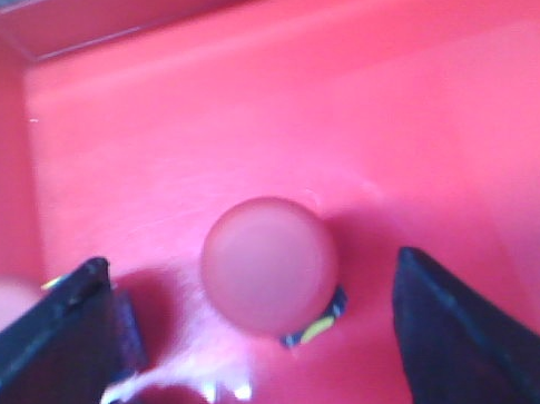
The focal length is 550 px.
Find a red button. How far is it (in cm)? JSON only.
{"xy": [268, 263], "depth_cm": 14.6}
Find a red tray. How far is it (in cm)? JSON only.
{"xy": [414, 94], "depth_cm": 23.4}
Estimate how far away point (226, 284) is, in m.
0.146
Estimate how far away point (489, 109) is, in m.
0.227
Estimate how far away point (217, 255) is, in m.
0.148
